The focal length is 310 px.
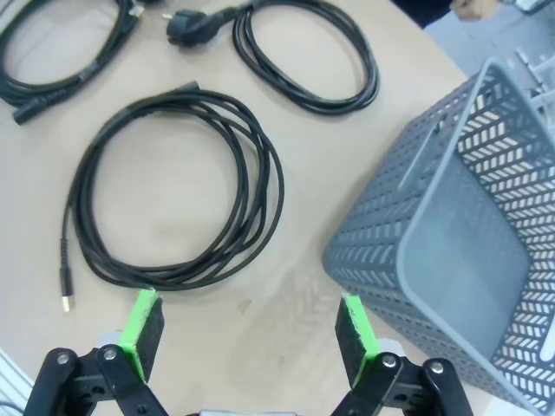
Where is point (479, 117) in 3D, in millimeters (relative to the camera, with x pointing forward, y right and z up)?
(259, 201, 98)

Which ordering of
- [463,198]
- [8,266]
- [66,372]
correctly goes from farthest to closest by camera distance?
[463,198], [8,266], [66,372]

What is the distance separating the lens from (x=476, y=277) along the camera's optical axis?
12.31 inches

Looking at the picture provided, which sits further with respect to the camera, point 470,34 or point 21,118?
point 470,34

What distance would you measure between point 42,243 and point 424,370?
0.916 ft

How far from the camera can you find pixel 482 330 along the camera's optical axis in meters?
0.309

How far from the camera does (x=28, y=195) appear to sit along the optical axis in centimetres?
21.5

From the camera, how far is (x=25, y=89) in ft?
0.679

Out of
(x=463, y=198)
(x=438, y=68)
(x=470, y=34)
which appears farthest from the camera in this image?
(x=470, y=34)

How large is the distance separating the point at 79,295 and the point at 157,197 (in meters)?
0.107

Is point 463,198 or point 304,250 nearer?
point 304,250

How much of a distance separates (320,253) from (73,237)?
0.213m

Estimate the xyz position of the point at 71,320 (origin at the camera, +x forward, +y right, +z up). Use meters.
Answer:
(0.214, -0.172, -0.088)

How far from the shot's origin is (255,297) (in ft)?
0.835

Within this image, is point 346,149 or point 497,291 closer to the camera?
point 346,149

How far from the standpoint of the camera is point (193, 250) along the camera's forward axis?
247mm

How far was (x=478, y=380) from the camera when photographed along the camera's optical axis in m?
0.232

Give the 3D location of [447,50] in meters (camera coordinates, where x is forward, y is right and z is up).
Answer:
(1.511, 1.016, 0.983)

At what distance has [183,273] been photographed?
235 mm

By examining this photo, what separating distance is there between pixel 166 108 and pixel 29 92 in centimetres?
14.2

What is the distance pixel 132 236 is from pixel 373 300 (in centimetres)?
19.6

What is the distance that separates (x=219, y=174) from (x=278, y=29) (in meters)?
0.170

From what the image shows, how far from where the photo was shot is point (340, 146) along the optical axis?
28.9 cm
